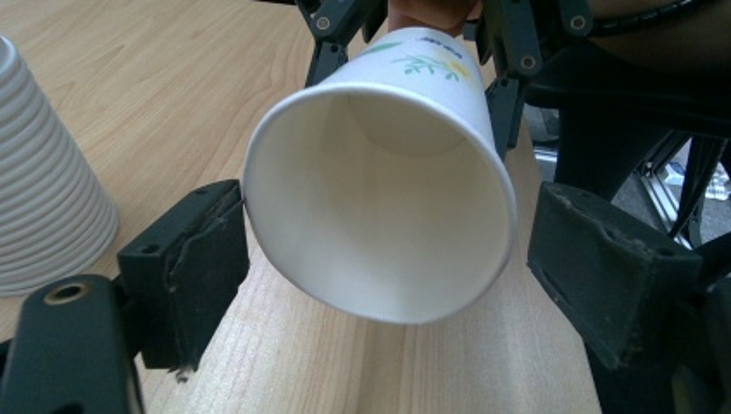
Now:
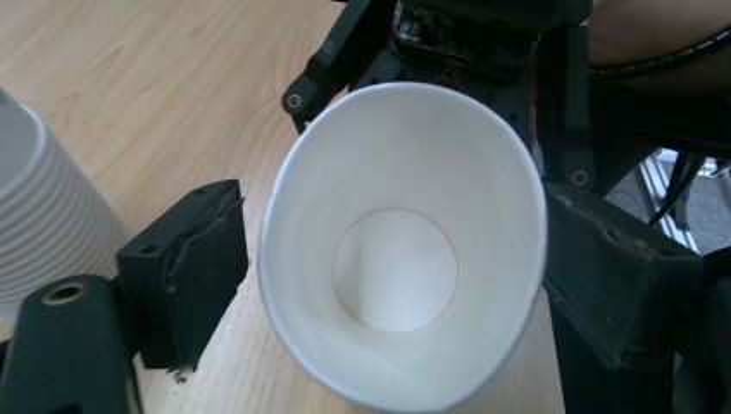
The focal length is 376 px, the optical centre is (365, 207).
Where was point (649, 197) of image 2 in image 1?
[660, 220]
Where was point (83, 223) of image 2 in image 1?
[53, 163]
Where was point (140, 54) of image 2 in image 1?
[140, 51]
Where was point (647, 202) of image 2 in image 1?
[658, 225]
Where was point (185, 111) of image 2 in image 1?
[179, 97]
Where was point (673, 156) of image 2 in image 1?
[680, 179]
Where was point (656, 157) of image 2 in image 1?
[663, 181]
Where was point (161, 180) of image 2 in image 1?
[149, 155]
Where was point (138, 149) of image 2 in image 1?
[129, 129]
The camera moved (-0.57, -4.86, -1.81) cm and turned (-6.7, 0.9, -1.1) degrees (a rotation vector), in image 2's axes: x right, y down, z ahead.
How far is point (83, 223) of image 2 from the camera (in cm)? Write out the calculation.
Match in image 1: (53, 163)
Lens distortion: small
Corrected for the turn = (53, 163) rotated by (6.7, -0.9, 1.1) degrees = (37, 110)
Disparity in y = 110 - 223 = -113 px
Pixels from centre = 110 - 207 = -97 px
Depth = (focal length * move down - pixels from centre * move ahead) / disparity = (376 * (-4.86) - (-97) * (-1.81)) / (-113) = (-1827.36 - 175.57) / (-113) = -2002.93 / (-113) = 17.7 cm
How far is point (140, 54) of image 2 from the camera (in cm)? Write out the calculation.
Match in image 1: (140, 51)
Lens distortion: small
Corrected for the turn = (140, 51) rotated by (6.7, -0.9, 1.1) degrees = (122, -10)
Disparity in y = -10 - 54 = -64 px
Pixels from centre = -10 - 207 = -217 px
Depth = (focal length * move down - pixels from centre * move ahead) / disparity = (376 * (-4.86) - (-217) * (-1.81)) / (-64) = (-1827.36 - 392.77) / (-64) = -2220.13 / (-64) = 34.7 cm
